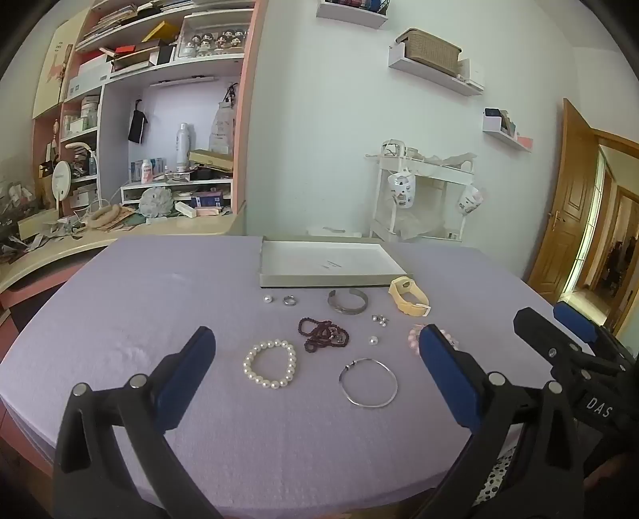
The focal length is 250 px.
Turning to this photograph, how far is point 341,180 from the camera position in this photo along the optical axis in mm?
1076

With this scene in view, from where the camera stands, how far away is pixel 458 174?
0.83m

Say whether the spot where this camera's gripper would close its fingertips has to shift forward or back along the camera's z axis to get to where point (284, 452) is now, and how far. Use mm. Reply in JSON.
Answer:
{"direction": "forward", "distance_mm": 41}

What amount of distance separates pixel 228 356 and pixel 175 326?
99mm

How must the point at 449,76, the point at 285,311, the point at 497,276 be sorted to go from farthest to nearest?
the point at 449,76 → the point at 497,276 → the point at 285,311

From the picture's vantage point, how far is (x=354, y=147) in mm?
1017

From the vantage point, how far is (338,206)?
3.712 ft

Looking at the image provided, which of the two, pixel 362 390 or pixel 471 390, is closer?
pixel 471 390

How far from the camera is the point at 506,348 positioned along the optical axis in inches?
12.17

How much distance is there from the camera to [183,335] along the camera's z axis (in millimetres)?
287

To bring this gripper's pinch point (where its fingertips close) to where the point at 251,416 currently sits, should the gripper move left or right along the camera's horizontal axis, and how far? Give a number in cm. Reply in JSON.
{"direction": "left", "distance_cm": 6.7}

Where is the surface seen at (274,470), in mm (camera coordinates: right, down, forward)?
(-38, 183, 154)

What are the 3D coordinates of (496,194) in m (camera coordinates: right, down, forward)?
(1.152, -0.429, 1.241)

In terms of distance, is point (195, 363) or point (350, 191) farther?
point (350, 191)

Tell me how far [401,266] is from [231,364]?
402 millimetres

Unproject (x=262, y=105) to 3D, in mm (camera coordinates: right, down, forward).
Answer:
(-236, -659, 873)

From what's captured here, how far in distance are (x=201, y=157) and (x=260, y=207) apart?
36.4 cm

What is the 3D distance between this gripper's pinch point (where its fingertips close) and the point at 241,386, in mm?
169

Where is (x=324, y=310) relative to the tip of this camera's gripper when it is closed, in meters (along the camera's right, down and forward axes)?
(0.009, 0.042, 0.250)

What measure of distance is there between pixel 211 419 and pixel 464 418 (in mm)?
227

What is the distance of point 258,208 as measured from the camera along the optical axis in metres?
1.08

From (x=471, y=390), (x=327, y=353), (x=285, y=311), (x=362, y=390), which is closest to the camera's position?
(x=471, y=390)

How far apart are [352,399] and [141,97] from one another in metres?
1.31

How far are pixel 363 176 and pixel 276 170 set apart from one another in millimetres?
399

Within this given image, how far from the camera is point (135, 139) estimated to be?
2.538 ft

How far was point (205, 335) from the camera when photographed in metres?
0.09
